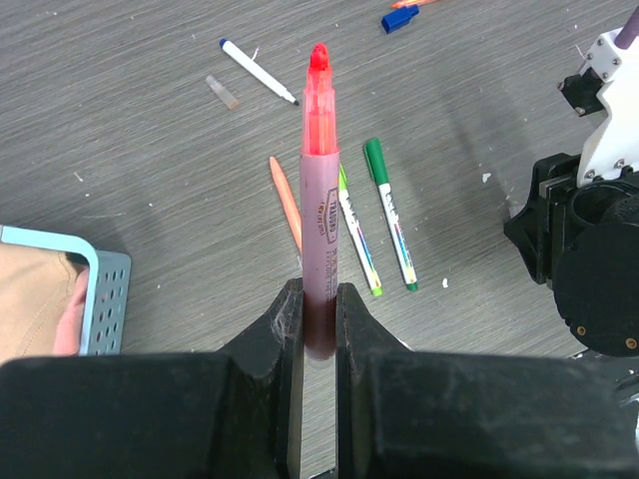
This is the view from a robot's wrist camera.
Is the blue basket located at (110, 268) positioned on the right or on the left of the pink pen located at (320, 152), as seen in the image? left
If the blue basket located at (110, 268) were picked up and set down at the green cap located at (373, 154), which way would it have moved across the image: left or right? right
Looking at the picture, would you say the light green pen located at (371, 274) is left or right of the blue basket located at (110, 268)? right
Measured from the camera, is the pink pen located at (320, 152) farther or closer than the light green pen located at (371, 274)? closer
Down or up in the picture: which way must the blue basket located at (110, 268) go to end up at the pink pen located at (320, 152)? up
